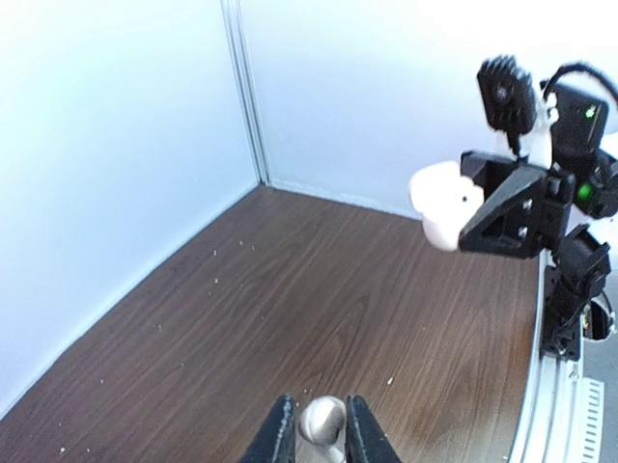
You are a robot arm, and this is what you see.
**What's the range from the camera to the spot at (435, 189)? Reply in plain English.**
Roughly 19.0 centimetres from the viewpoint.

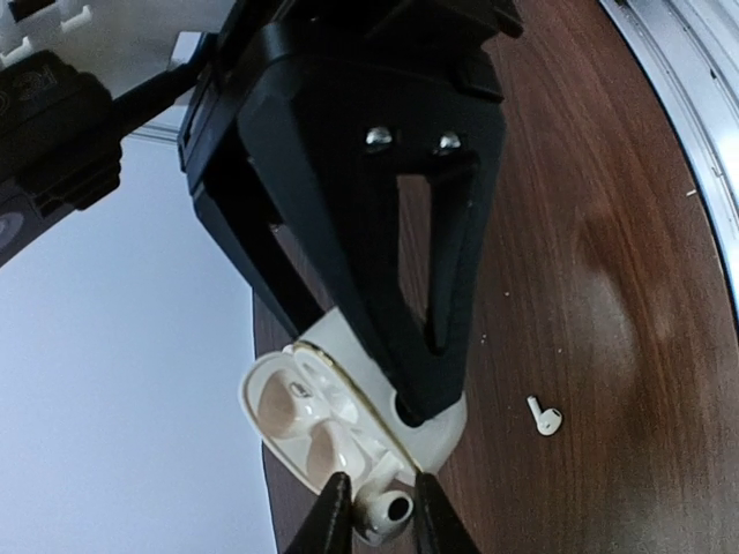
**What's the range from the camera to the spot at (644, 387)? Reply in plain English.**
Roughly 19.4 centimetres from the viewpoint.

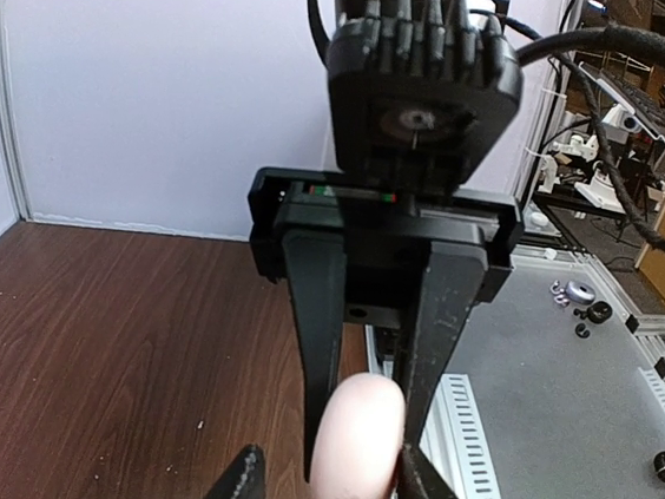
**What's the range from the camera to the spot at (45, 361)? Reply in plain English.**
Roughly 39.5 centimetres from the viewpoint.

